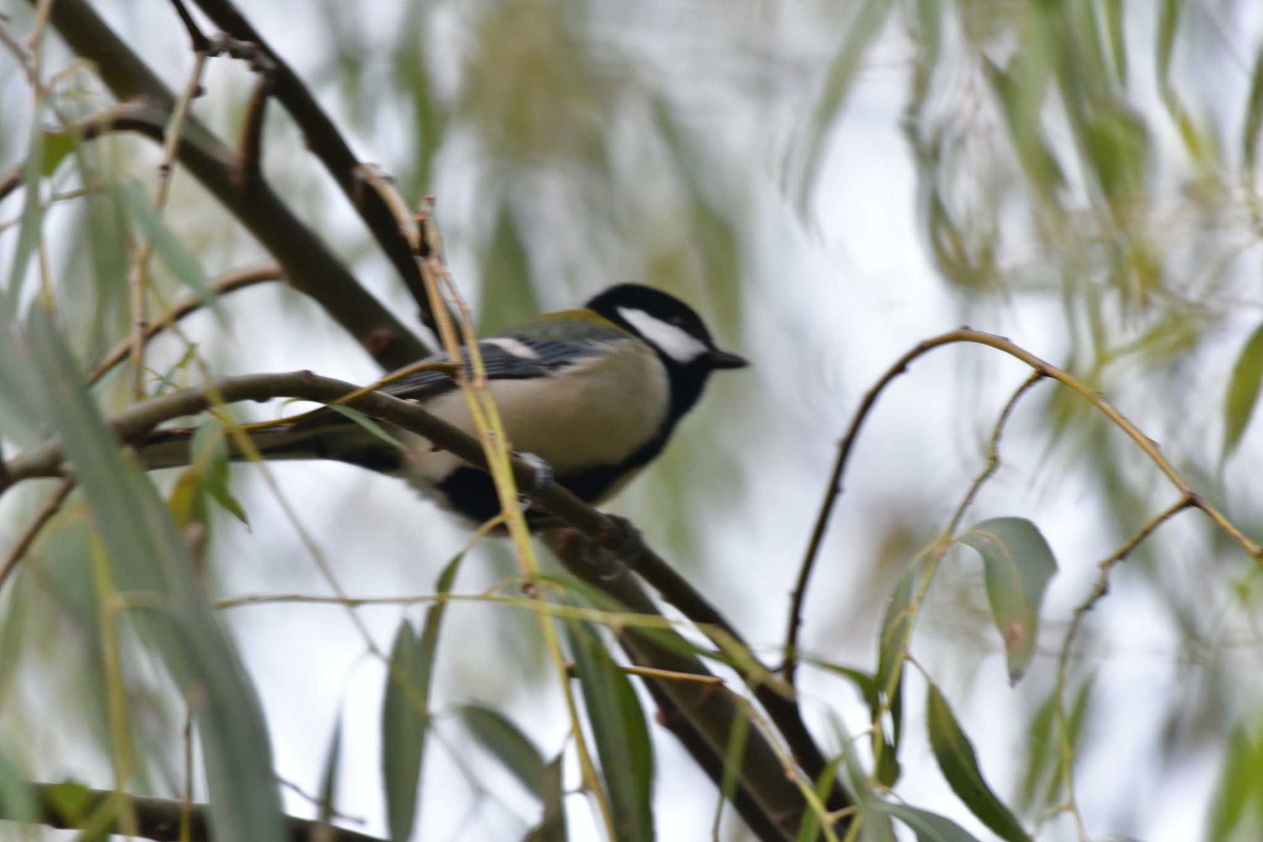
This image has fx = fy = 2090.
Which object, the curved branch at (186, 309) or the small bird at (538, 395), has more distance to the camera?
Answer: The small bird.
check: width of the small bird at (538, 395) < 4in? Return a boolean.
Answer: True
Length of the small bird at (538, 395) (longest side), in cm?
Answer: About 15.2cm.
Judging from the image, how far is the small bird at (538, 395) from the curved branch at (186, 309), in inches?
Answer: About 4.4in.
